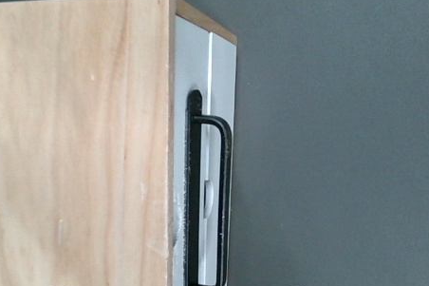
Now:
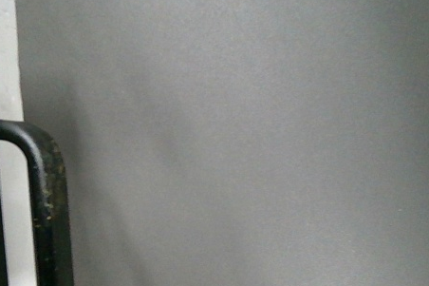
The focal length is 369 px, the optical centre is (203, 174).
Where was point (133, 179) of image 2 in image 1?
[400, 151]
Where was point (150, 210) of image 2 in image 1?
[408, 173]
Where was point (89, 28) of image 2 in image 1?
[387, 44]
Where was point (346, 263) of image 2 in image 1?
out of view
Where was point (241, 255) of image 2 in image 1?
out of view
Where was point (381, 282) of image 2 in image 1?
out of view
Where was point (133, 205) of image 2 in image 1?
[396, 169]
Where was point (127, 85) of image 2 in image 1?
[408, 85]
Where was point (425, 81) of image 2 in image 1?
out of view
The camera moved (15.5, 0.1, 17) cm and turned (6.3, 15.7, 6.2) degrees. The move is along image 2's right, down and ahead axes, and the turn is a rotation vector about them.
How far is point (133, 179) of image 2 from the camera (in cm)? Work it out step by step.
Same point in image 1: (400, 151)
Lens distortion: small
Corrected for the turn = (400, 151) rotated by (-6.3, -15.7, -6.2) degrees = (283, 178)
Disparity in x = 283 - 133 = 150 px
Pixels from centre = 283 - 203 = 80 px
Depth = (focal length * move right - pixels from centre * move ahead) / disparity = (369 * 15.5 - 80 * 17) / 150 = (5719.5 - 1360) / 150 = 4359.5 / 150 = 29.1 cm
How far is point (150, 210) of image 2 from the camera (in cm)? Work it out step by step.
Same point in image 1: (408, 173)
Lens distortion: small
Corrected for the turn = (408, 173) rotated by (-6.3, -15.7, -6.2) degrees = (292, 197)
Disparity in x = 292 - 150 = 142 px
Pixels from centre = 292 - 203 = 89 px
Depth = (focal length * move right - pixels from centre * move ahead) / disparity = (369 * 15.5 - 89 * 17) / 142 = (5719.5 - 1513) / 142 = 4206.5 / 142 = 29.6 cm
